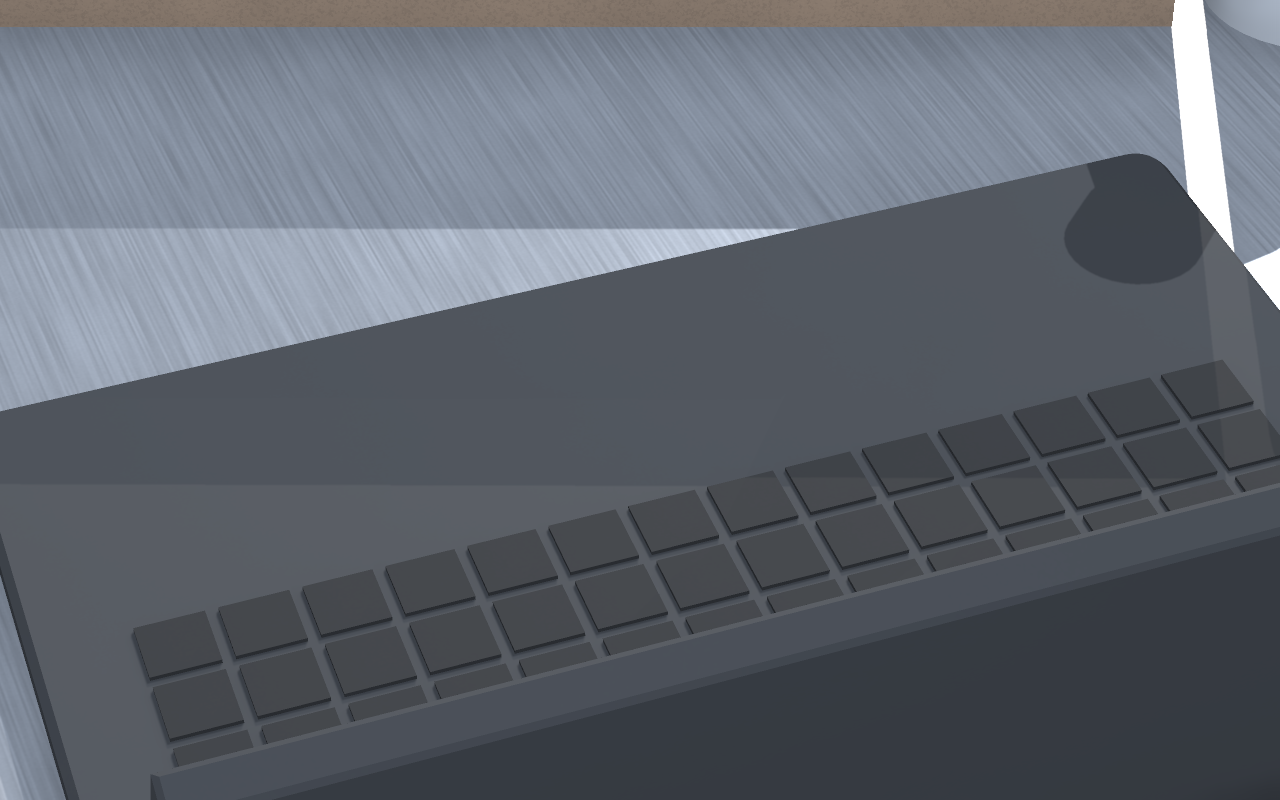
Tell me the distance between the surface at <863, 538> and the surface at <215, 446>. [mm] Format: JSON
Answer:
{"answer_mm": 152}
Tell me the distance between the surface at <853, 364> and the surface at <999, 472>. [mm] Format: JSON
Answer:
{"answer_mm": 50}
Tell me the distance between the surface at <1060, 17> and the surface at <711, 269>. [mm] Format: JSON
Answer:
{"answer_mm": 156}
camera to the surface at <853, 364> distance pls
[mm] Format: JSON
Answer:
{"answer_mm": 782}
Is the surface at <215, 446> at less than 2000 millimeters from the camera? Format: JSON
Answer:
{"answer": true}
What depth does the camera see the surface at <186, 555> at? [mm] Format: JSON
Answer:
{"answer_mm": 735}
Estimate depth: the surface at <999, 472>. [mm] Format: JSON
Answer:
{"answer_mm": 752}
Determine whether the surface at <1060, 17> is positioned farther from the camera than the surface at <863, 538>. Format: JSON
Answer:
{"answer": true}
